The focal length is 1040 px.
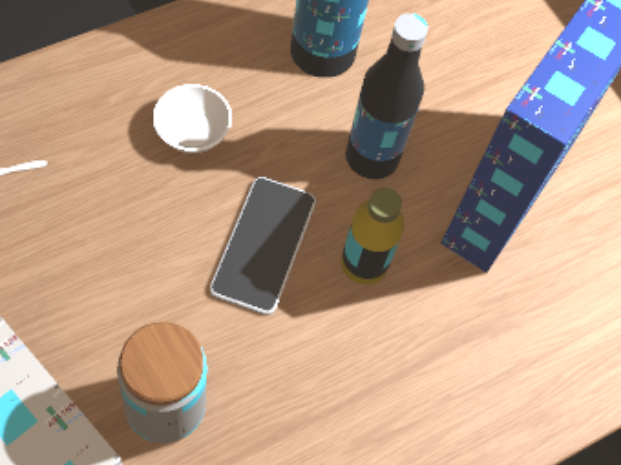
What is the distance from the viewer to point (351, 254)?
102.1 centimetres

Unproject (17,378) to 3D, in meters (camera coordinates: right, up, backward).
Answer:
(-0.269, -0.134, -0.964)

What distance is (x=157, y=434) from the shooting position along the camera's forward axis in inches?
37.12

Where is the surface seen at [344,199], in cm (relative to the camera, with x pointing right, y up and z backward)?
(3.6, 3.5, -110.3)

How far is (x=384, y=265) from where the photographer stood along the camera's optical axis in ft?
3.374

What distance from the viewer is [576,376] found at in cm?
104.2

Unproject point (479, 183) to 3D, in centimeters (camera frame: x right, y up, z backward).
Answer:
(15.6, 4.6, -96.2)

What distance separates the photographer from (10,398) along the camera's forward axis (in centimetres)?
95.5

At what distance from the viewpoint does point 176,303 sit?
1.034 meters

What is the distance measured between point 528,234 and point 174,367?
431mm

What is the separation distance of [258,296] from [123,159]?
0.212 meters

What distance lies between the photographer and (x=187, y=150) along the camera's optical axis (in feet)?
3.533

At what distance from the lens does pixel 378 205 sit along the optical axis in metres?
0.950

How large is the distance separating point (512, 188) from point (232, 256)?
0.292 metres

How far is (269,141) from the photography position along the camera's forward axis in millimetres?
1126
